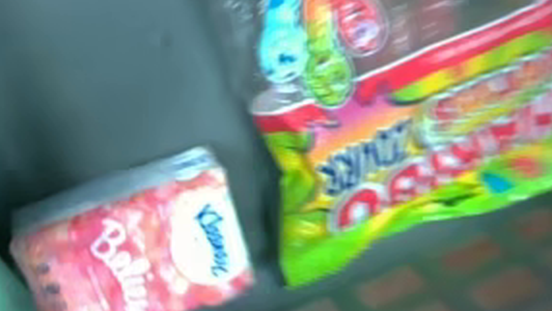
Input: The point at (217, 147) — depth? Use inches. Just the number.
Output: 9.1
Input: distance from camera to the point at (547, 292)? Use inches. Just the number.
Output: 9.3
Input: how far away is the point at (319, 120) from the camera in this shot
Use inches. Just the number.
Output: 8.2
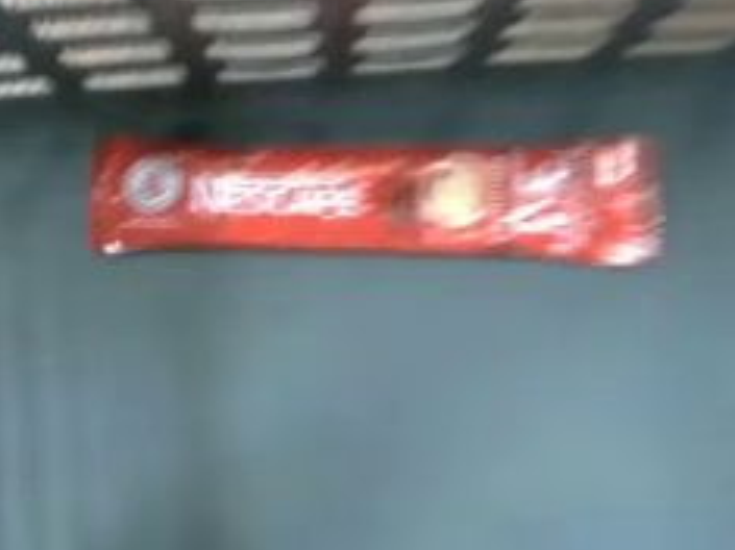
Input: The point at (192, 39) — depth? Use inches. Just the number.
Output: 9.3
Input: distance from camera to the point at (336, 179)? Use inches. Just the number.
Output: 11.1
Input: how far away is the point at (51, 57) from the camera in this shot
Use inches. Just the number.
Output: 9.5
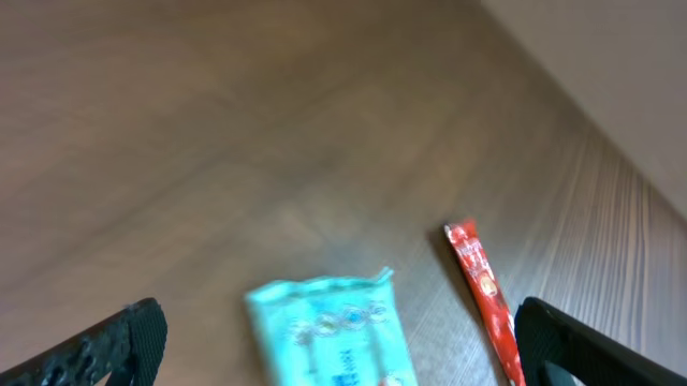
Input: The point at (111, 308) — depth? Use inches. Just the number.
Output: 7.0
Input: distance from camera to the point at (294, 190)? Use inches. Just the number.
Output: 9.9
Input: how far away is the point at (502, 186) from the camera in this shot
Use inches. Just the number.
Output: 14.3
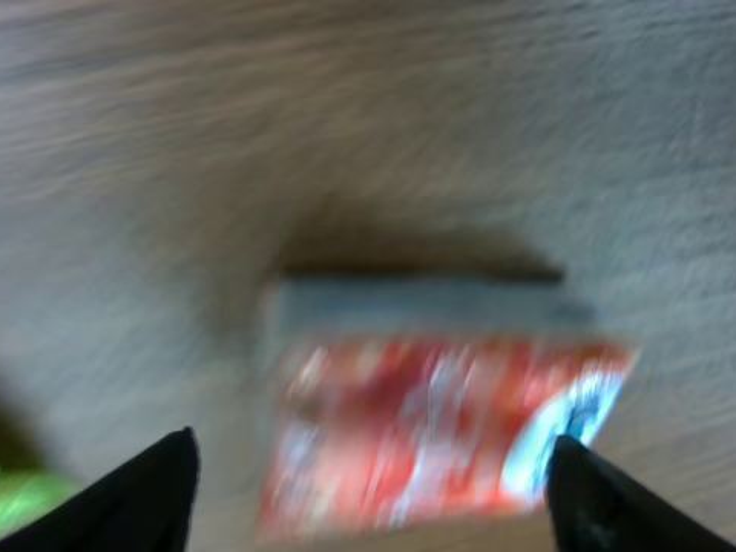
Input: The point at (454, 397) — depth? Use inches. Just the number.
Output: 3.6
Input: distance from camera to the point at (203, 339)? Use inches. Just the number.
Output: 4.3
Input: how far away is the point at (152, 52) from the camera in this shot
Use inches. Just the number.
Output: 3.2
